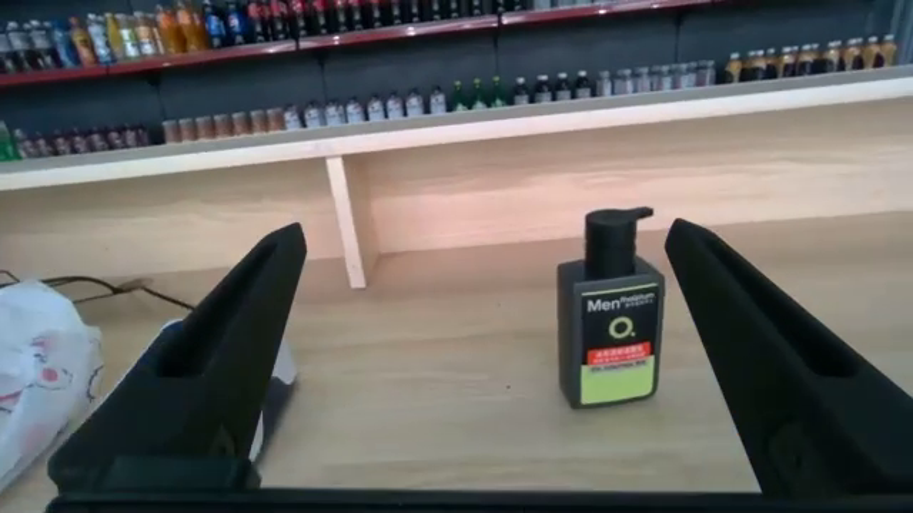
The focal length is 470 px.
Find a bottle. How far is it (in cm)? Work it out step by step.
Pixel: (609, 284)
Opposite edges: (558, 309), (662, 306)
Size in the image = √((662 - 558)² + (309 - 306)²) = 104 px
Actual size ≈ 7.2 cm
Depth = focal length · actual size / size in the image = 470 · 7.2 / 104 = 32.5 cm
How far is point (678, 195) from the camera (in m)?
0.615
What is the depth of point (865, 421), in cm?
6.6
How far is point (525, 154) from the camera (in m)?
0.610
